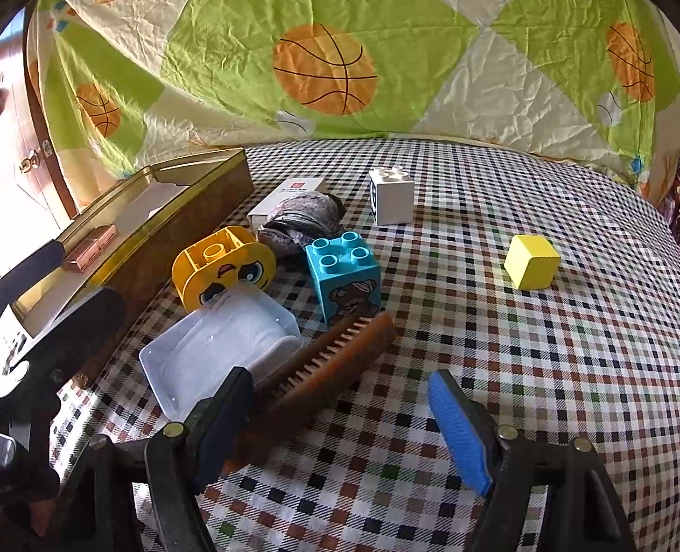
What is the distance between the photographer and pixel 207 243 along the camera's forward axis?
16.4 cm

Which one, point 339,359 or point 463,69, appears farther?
point 463,69

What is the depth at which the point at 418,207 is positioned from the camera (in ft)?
0.826

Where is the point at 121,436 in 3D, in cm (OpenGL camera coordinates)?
(-12.2, -8.6, -10.5)

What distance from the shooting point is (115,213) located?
299 mm

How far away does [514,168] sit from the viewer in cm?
32.6

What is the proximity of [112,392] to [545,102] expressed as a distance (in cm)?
59.7

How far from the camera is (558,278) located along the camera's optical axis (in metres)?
0.170

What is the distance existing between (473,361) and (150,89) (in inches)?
25.77

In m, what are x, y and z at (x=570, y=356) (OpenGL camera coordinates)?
(0.134, -0.043, -0.122)

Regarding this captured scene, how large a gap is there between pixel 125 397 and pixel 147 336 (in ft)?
0.148

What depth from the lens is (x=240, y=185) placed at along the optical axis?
286 millimetres

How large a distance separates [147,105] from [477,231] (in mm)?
616

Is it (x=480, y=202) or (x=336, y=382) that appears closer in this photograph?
(x=336, y=382)

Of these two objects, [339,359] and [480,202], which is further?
[480,202]

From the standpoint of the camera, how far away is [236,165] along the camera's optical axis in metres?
0.274

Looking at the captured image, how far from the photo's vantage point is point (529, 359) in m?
0.126

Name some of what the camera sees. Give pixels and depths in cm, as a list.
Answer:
- checked tablecloth (523, 372): 12.1 cm
- gold tin box (196, 199): 22.5 cm
- yellow cube (532, 261): 14.9 cm
- white brick (392, 195): 21.5 cm
